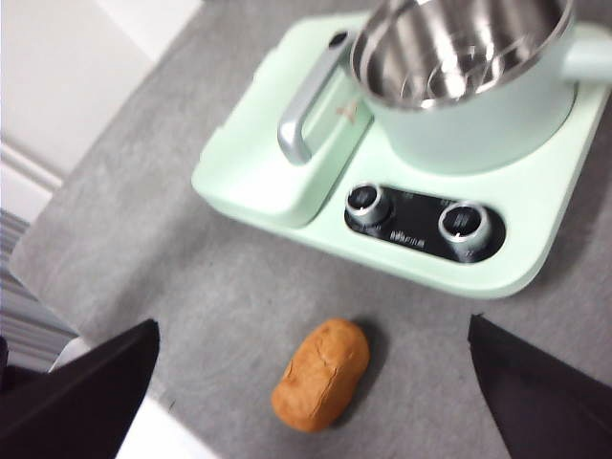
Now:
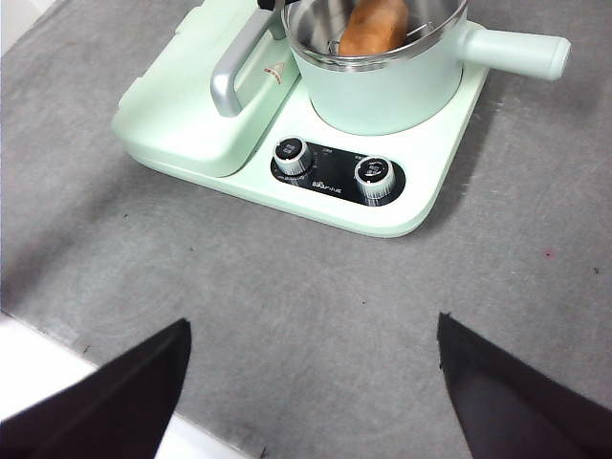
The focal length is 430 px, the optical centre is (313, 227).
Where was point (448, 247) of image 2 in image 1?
[570, 310]
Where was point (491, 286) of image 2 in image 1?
out of view
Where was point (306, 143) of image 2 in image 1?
[382, 190]
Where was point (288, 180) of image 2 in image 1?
[363, 230]
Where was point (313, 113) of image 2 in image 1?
[391, 153]
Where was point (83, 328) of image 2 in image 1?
[170, 382]
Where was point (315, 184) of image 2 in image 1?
[394, 234]
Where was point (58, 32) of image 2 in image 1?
[160, 86]
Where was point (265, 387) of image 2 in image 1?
out of view
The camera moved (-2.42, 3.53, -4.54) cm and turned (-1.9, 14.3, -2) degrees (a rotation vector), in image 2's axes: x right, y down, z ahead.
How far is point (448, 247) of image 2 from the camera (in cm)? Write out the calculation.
Match in image 1: (570, 310)
Lens distortion: small
Corrected for the turn = (570, 310) rotated by (1.9, -14.3, 2) degrees = (438, 294)
Disparity in y = 294 - 247 = 47 px
Pixels from centre = 294 - 227 = 67 px
Depth = (focal length * move down - pixels from centre * move ahead) / disparity = (430 * 3.53 - 67 * (-4.54)) / 47 = (1517.9 - (-304.18)) / 47 = 1822.08 / 47 = 38.8 cm
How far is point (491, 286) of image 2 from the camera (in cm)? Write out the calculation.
Match in image 1: out of view, so can't triangulate
Estimated depth: about 37.0 cm
